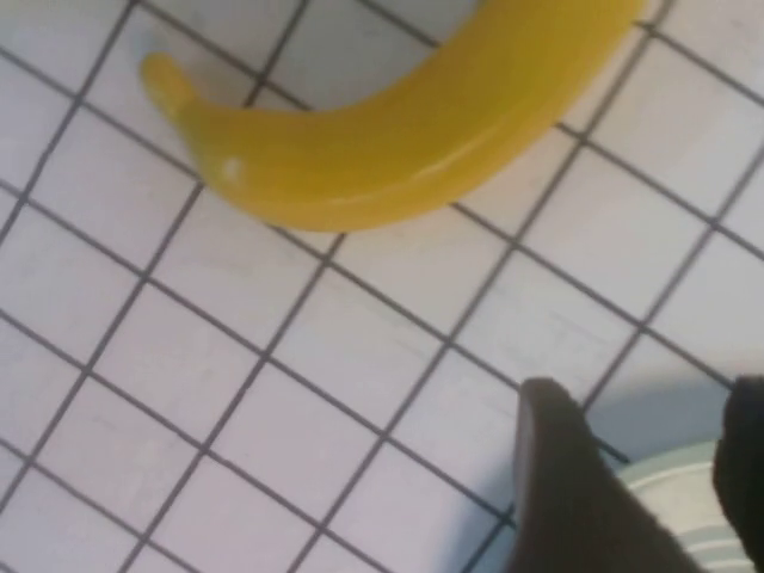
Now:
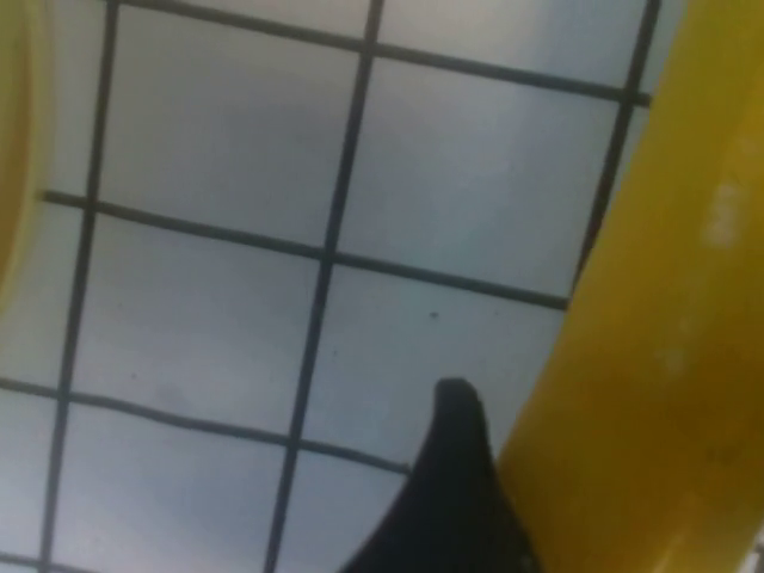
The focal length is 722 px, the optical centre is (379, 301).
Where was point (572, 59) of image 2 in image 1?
out of view
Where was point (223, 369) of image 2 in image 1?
[238, 20]
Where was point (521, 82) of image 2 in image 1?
out of view
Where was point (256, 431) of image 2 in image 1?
[242, 69]
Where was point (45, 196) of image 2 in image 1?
out of view
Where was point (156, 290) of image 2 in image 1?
out of view
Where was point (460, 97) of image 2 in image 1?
out of view
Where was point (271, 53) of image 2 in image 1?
out of view
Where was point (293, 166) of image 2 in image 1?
out of view
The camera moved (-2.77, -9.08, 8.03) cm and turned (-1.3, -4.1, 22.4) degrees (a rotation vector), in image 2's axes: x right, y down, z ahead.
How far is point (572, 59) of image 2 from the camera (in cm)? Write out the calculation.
Match in image 1: out of view, so can't triangulate
Depth by eye ≈ 14.4 cm
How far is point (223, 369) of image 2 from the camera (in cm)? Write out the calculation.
Match in image 1: (238, 20)
Lens distortion: small
Corrected for the turn = (238, 20) rotated by (1.3, 4.1, -22.4) degrees = (191, 71)
Parallax in y = 71 - 369 = -298 px
Pixels from centre = 71 - 301 = -230 px
Depth = (focal length × move down - pixels from centre × move ahead) / parallax = (722 × (-9.08) - (-230) × 8.03) / (-298) = (-6555.76 - (-1846.9)) / (-298) = -4708.86 / (-298) = 15.8 cm
